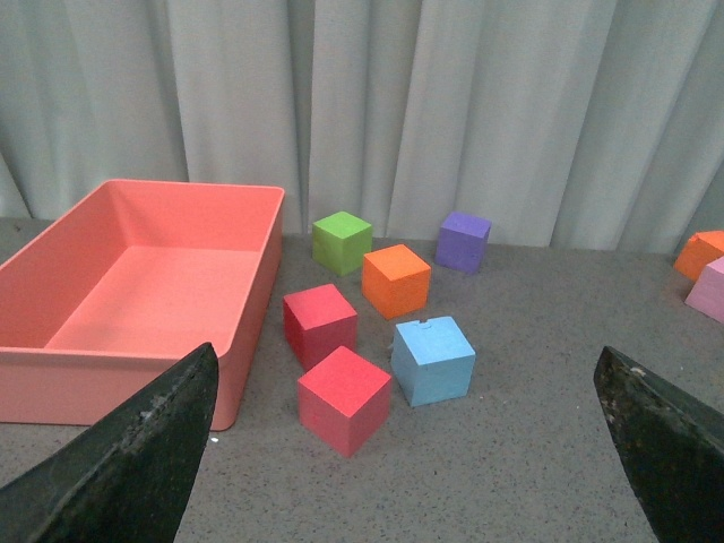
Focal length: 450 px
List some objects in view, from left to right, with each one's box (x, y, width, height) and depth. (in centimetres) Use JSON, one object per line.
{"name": "red plastic bin", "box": [0, 180, 284, 250], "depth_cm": 59.7}
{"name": "gray curtain", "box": [0, 0, 724, 252], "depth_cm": 62.4}
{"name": "red cube", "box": [283, 284, 74, 87], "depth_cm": 45.5}
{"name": "pink cube", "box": [298, 346, 93, 111], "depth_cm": 37.3}
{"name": "green cube", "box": [312, 212, 60, 64], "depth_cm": 59.9}
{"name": "orange cube", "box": [362, 244, 69, 75], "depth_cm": 52.5}
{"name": "light blue cube", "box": [391, 317, 85, 90], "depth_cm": 41.9}
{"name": "purple cube", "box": [434, 212, 58, 62], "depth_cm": 62.8}
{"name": "orange cube", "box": [674, 231, 50, 51], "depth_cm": 65.0}
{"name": "pink cube", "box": [686, 257, 38, 67], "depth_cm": 59.7}

